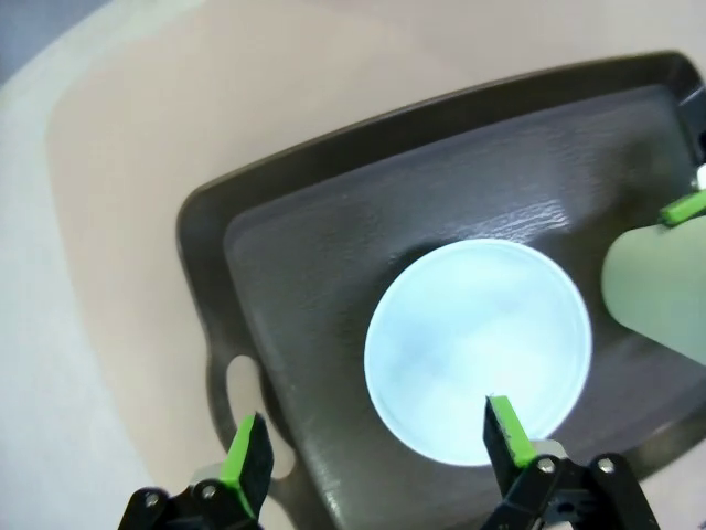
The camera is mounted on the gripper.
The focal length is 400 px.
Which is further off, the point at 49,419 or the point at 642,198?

the point at 49,419

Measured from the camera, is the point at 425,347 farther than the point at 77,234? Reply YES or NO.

NO

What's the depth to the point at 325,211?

233 millimetres

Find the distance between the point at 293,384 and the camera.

240 millimetres

